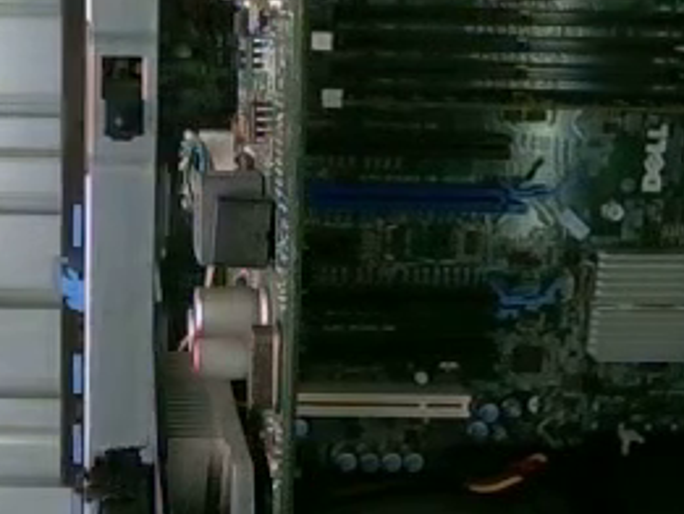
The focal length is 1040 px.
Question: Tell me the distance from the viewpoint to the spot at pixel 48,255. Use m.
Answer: 0.409 m

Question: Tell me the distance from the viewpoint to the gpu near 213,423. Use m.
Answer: 0.145 m

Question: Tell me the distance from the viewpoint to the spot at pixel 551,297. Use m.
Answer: 0.429 m

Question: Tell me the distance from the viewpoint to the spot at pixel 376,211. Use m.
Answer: 0.410 m

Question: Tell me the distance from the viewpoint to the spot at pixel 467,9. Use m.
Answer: 0.397 m

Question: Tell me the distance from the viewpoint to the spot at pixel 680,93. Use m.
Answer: 0.419 m

